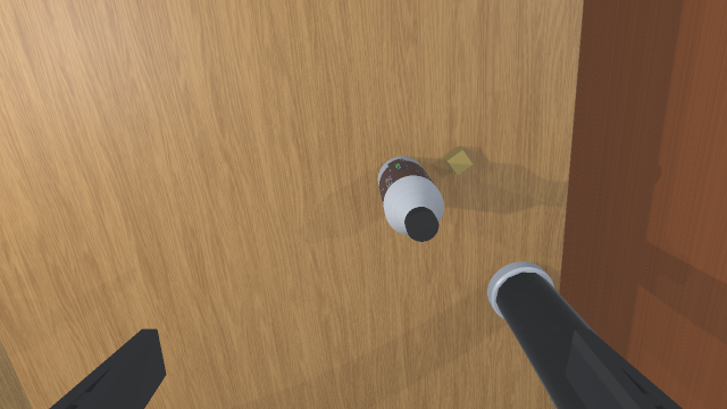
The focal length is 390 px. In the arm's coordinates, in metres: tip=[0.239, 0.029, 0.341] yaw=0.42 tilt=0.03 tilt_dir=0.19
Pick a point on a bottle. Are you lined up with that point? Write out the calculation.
Bottle: pixel (410, 199)
Where the gripper would land: (355, 126)
Error right in the picture: about 0.052 m
Error up in the picture: about -0.052 m
Picture right, in the arm's axes = (cos(yaw), sin(yaw)) = (cos(0.42), sin(0.42)) = (0.913, 0.408)
Picture up, in the arm's axes = (-sin(yaw), cos(yaw)) = (-0.408, 0.913)
Move = error right * picture right + error up * picture up = 0.052 * (0.913, 0.408) + (-0.052) * (-0.408, 0.913) = (0.069, -0.026) m
New position = tip + move = (0.239, 0.029) + (0.069, -0.026) = (0.308, 0.003) m
Distance to move = sqrt(0.069^2 + (-0.026)^2) = 0.074 m
Lined up (within 0.02 m)? 0.074 >= 0.02, so no
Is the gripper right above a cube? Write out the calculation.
Cube: pixel (458, 160)
Where the gripper would land: (355, 126)
Error right in the picture: about 0.126 m
Error up in the picture: about -0.039 m
Picture right, in the arm's axes = (cos(yaw), sin(yaw)) = (cos(0.42), sin(0.42)) = (0.913, 0.408)
Picture up, in the arm's axes = (-sin(yaw), cos(yaw)) = (-0.408, 0.913)
Move = error right * picture right + error up * picture up = 0.126 * (0.913, 0.408) + (-0.039) * (-0.408, 0.913) = (0.131, 0.016) m
New position = tip + move = (0.239, 0.029) + (0.131, 0.016) = (0.370, 0.045) m
Distance to move = sqrt(0.131^2 + 0.016^2) = 0.132 m
Lined up (within 0.02 m)? 0.132 >= 0.02, so no
